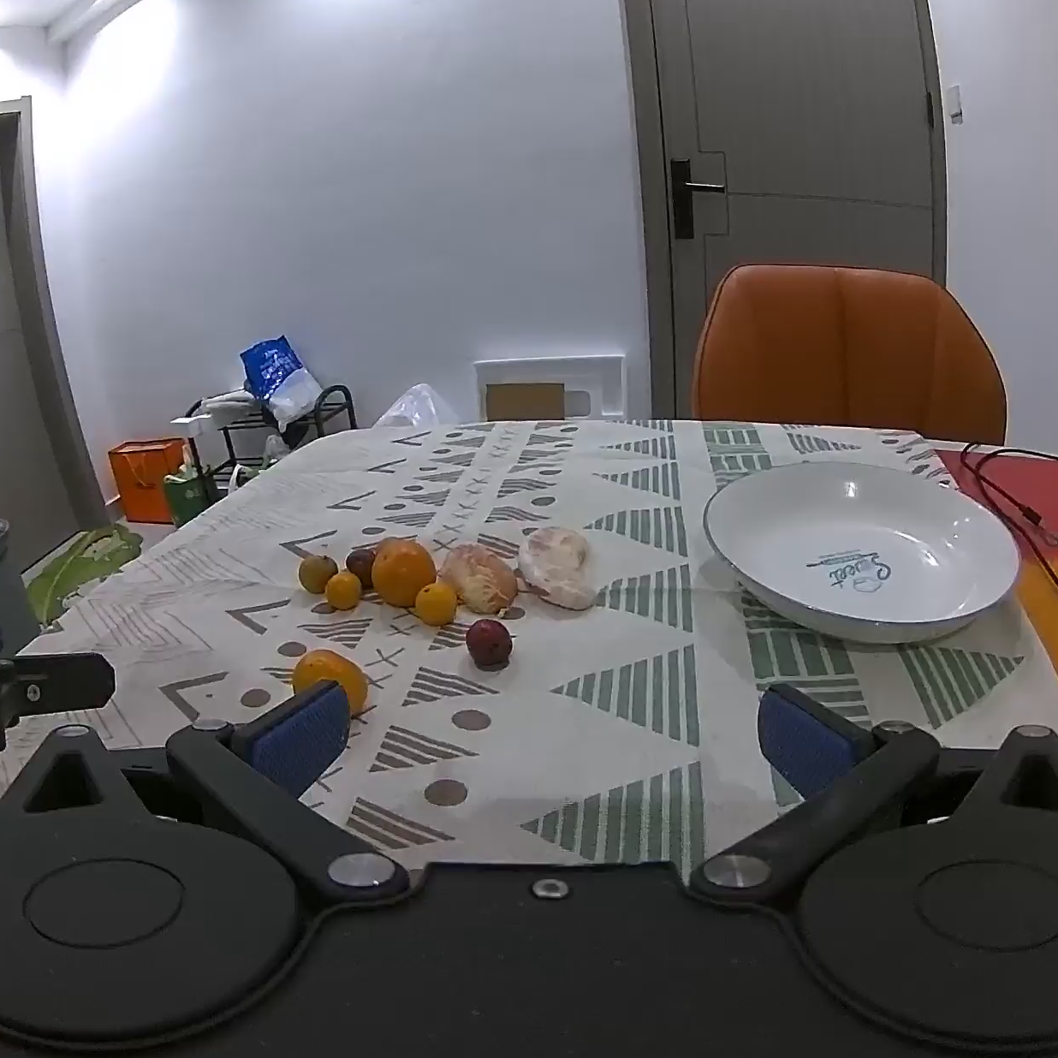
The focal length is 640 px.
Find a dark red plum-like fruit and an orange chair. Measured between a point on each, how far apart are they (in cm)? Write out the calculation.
Dark red plum-like fruit: at (488, 643), depth ≈ 33.4 cm
Orange chair: at (847, 354), depth ≈ 84.0 cm
Gap across the image ≈ 56.6 cm
Depth gap = 84.0 - 33.4 = 50.6 cm
Total distance = sqrt(gap across the image^2 + depth gap^2) = sqrt(56.6^2 + 50.6^2) = 75.9 cm
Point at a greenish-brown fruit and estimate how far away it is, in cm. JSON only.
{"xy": [317, 573], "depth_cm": 41.4}
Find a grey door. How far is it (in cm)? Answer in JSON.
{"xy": [799, 140], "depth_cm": 142.8}
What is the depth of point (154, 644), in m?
0.364
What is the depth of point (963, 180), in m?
1.236
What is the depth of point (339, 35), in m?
1.493
